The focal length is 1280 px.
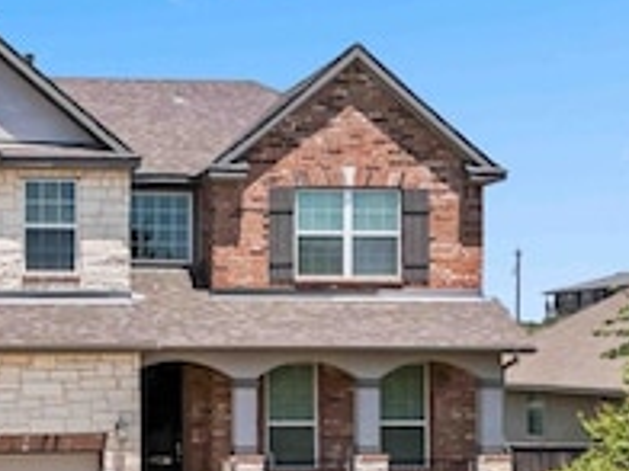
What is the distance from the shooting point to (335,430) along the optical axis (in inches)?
889

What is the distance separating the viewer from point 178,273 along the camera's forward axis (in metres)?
23.1

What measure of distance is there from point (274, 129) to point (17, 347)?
613cm

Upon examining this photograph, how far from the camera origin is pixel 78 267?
21181 mm

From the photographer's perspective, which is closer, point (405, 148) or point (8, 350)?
point (8, 350)

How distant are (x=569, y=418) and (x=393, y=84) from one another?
12405mm

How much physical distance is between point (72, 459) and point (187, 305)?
11.5 ft

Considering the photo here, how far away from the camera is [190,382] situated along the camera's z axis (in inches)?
883

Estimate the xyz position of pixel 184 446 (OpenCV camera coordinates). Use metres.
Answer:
(-2.30, 3.73, 22.48)

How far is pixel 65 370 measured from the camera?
19.7 meters

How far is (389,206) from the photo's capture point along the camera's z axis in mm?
23100

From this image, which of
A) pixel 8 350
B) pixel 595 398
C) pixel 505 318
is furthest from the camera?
pixel 595 398

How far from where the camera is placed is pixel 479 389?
2227 cm

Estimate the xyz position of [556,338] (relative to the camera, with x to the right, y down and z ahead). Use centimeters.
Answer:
(644, 281, 3633)

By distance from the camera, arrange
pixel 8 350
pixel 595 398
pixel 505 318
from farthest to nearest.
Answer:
pixel 595 398, pixel 505 318, pixel 8 350

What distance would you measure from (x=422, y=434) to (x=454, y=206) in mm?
4056

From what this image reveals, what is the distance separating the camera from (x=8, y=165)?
2074 cm

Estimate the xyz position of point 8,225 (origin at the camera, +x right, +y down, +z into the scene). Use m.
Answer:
(-5.08, -0.17, 20.87)

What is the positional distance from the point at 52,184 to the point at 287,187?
13.5 feet

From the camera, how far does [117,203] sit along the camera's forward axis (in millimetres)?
21397

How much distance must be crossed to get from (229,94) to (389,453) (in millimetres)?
8512

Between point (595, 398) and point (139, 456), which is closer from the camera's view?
point (139, 456)
